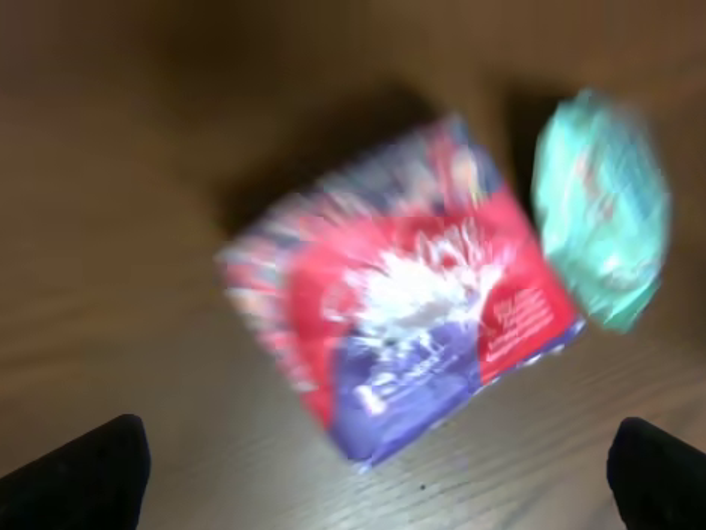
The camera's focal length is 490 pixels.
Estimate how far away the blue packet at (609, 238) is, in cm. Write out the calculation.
Physical span ≈ 13.0 cm
Edges: (578, 97), (629, 327)
Apparent span = √((629 - 578)² + (327 - 97)²) = 236 px
Distance from the camera = focal length · physical span / apparent span = 490 · 13.0 / 236 = 27.0 cm
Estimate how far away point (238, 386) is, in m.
0.272
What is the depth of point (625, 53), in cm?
30.9
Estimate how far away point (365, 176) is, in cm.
23.6
